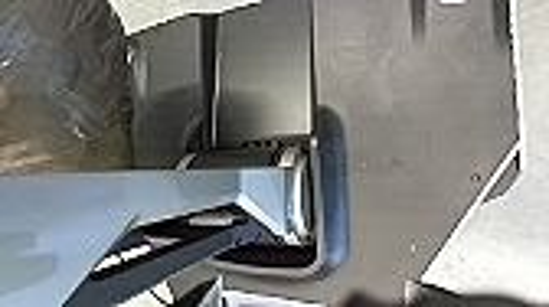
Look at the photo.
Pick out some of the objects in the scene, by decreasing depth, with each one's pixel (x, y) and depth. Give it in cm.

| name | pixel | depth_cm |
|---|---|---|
| gray rectangular panel | [263, 50] | 48.6 |
| clear plastic bag | [63, 63] | 26.0 |

